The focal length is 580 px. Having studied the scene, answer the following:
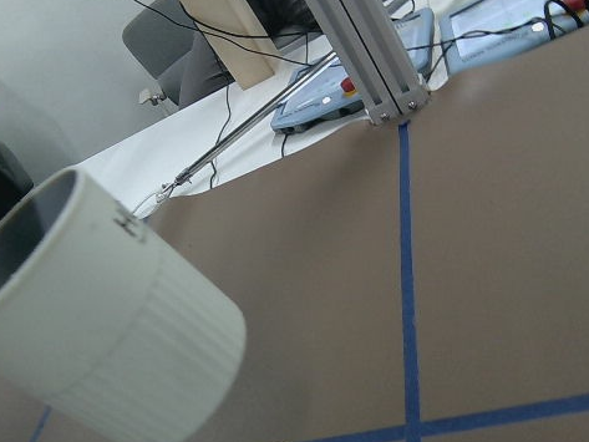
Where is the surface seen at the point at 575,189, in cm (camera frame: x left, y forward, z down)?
(-20.7, 42.7, -2.3)

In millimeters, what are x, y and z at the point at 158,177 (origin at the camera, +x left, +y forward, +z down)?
(293, 1236, -94)

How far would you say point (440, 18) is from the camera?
1.01m

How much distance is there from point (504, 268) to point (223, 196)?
412mm

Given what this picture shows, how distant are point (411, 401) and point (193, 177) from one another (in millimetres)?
814

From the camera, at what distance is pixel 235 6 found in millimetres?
1233

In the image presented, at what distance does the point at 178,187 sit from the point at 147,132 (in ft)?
1.68

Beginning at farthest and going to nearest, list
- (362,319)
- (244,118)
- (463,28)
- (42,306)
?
(244,118)
(463,28)
(362,319)
(42,306)

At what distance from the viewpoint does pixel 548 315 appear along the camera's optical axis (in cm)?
36.3

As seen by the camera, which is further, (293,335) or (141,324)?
(293,335)

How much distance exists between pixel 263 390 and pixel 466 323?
162 millimetres

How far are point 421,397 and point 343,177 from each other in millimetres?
293

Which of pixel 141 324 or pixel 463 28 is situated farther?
pixel 463 28

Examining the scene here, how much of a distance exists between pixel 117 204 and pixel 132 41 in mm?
2333

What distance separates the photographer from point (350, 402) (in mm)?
394

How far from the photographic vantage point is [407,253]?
473 mm

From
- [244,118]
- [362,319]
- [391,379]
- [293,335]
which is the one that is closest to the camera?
[391,379]

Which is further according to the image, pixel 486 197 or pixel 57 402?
pixel 486 197

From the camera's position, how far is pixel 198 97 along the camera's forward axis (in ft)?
5.12

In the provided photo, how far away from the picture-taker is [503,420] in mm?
329

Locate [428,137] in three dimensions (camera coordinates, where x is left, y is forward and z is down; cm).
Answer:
(-13.5, 58.0, -8.4)

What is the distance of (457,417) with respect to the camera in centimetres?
34.5

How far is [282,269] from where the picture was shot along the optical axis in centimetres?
55.1
